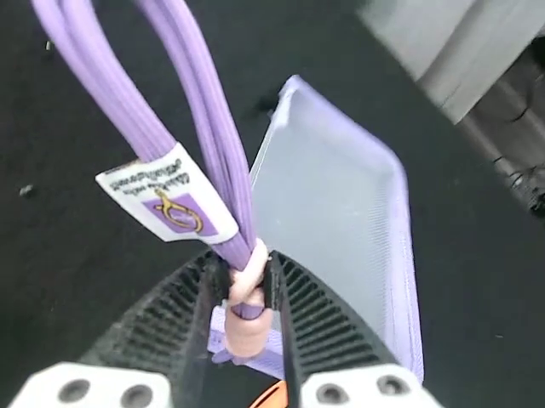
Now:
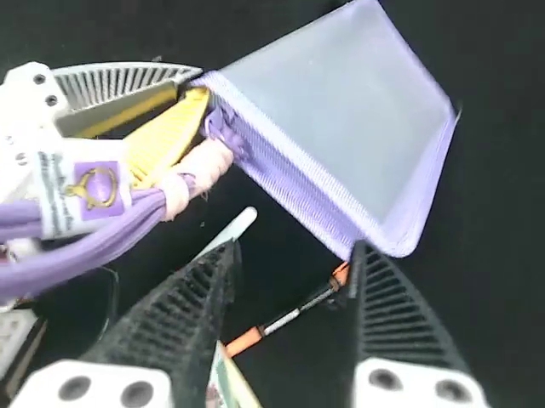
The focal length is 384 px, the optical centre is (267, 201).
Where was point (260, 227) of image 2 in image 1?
hidden
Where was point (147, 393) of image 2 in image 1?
on the gripper
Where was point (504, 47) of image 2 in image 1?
[407, 133]
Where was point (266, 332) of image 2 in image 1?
out of view
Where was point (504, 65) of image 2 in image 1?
[409, 151]
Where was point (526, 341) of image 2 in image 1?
out of view
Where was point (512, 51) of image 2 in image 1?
[415, 136]
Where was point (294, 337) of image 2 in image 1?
out of view
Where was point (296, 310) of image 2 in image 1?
out of view
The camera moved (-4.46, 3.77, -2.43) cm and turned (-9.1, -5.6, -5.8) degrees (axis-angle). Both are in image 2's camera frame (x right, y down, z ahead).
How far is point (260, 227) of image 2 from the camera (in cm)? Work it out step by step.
In image 1: hidden, so can't triangulate
Depth by eye ≈ 30.7 cm
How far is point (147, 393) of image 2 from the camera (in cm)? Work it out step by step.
In image 1: it moves with the camera, so can't triangulate
Depth by eye ≈ 7.4 cm
